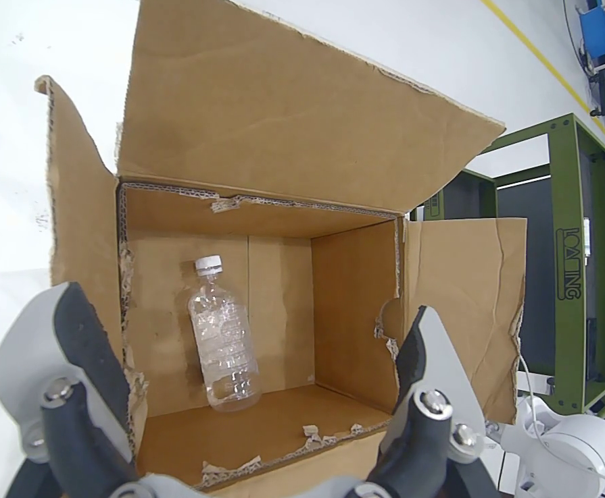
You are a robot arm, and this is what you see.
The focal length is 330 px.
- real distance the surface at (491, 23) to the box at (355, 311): 297 cm
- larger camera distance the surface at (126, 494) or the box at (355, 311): the box at (355, 311)
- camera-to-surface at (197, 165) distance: 23 cm
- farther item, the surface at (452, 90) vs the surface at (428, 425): the surface at (452, 90)
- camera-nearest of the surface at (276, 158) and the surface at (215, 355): the surface at (276, 158)
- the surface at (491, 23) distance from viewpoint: 255 cm
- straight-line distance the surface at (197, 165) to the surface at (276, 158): 6 cm
